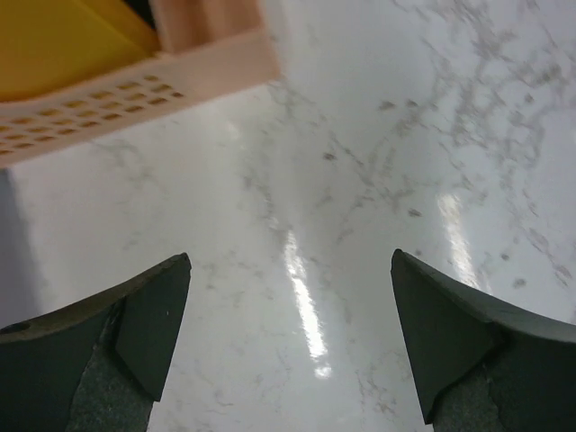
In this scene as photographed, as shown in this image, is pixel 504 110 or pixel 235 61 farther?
pixel 504 110

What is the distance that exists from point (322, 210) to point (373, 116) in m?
0.09

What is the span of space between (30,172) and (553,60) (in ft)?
1.51

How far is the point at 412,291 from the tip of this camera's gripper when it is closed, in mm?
51

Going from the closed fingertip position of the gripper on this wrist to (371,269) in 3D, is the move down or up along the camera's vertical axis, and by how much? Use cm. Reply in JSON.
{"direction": "down", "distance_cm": 2.6}

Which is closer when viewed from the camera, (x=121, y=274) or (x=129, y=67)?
(x=129, y=67)

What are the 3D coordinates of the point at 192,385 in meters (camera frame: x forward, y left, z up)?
(0.324, 0.093, -0.156)

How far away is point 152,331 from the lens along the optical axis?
0.11 meters

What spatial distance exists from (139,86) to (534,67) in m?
0.30

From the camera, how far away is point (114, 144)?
0.32 m

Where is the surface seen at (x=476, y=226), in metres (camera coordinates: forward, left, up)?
(0.292, -0.153, -0.008)

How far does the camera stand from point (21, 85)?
0.21 m

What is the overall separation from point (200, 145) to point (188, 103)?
0.04 metres

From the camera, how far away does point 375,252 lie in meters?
0.30

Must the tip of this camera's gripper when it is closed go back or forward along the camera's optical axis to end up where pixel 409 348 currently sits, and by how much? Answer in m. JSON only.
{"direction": "back", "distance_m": 0.023}

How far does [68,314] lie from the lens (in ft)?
0.27

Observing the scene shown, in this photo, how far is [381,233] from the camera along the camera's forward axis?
299 mm

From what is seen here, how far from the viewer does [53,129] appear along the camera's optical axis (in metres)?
0.28

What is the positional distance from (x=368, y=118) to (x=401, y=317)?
0.20 meters

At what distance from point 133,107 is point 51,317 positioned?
0.24m

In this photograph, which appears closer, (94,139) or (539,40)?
(539,40)

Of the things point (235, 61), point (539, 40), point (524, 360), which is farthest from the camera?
point (539, 40)

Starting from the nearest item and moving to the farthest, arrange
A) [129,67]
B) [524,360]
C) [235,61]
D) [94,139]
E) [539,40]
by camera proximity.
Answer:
1. [524,360]
2. [129,67]
3. [235,61]
4. [539,40]
5. [94,139]

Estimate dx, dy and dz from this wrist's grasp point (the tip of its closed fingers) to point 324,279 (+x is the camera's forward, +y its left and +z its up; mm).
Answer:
(157, -29, -35)

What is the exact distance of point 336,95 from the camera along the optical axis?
295 mm

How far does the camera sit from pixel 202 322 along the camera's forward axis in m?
0.32

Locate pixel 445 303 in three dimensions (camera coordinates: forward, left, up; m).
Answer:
(0.096, -0.042, -0.024)
